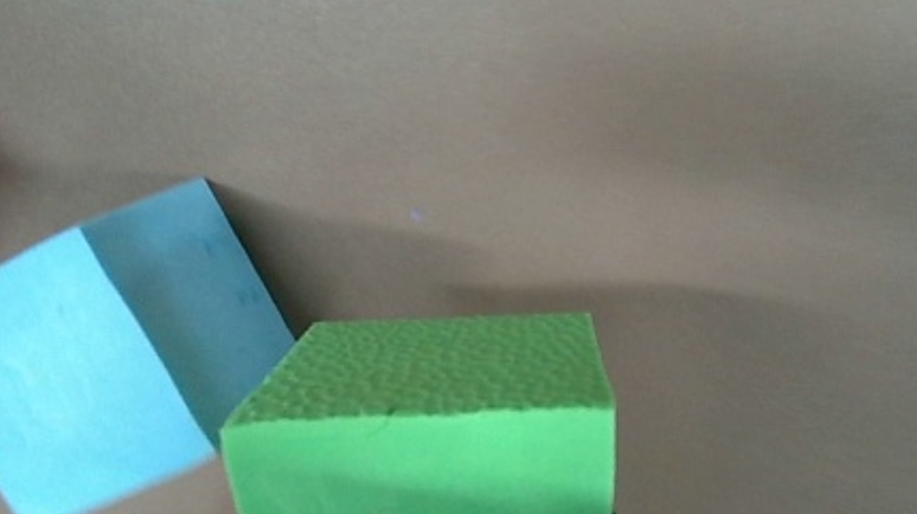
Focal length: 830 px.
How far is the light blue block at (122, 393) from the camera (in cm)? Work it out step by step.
Physical span ≈ 6.1 cm
Endpoints: (42, 241), (167, 479)
Apparent span = √((167 - 42)² + (479 - 241)²) = 269 px
Distance = focal length · physical span / apparent span = 830 · 6.1 / 269 = 18.8 cm
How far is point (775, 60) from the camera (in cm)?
20.5
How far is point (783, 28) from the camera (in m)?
0.202
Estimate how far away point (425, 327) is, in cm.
17.2
